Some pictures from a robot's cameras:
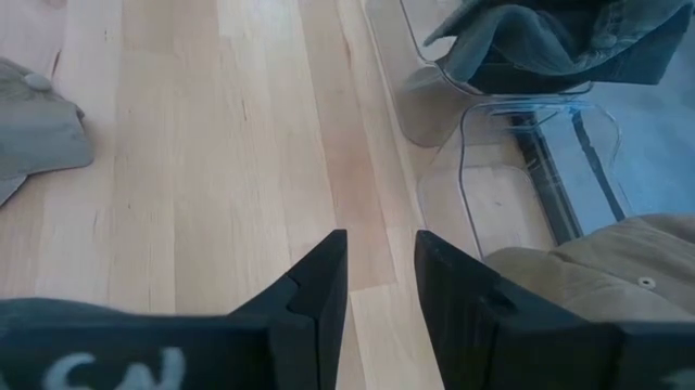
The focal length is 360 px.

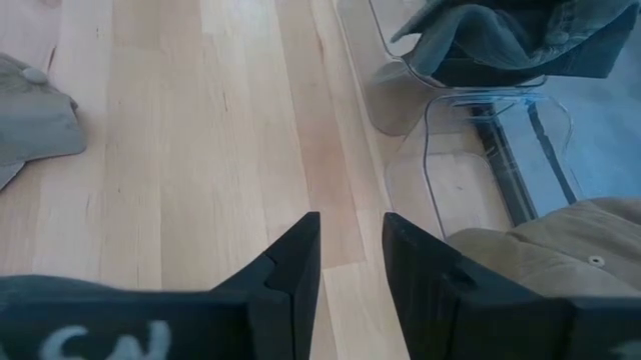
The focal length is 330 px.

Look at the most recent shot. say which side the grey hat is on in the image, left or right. left
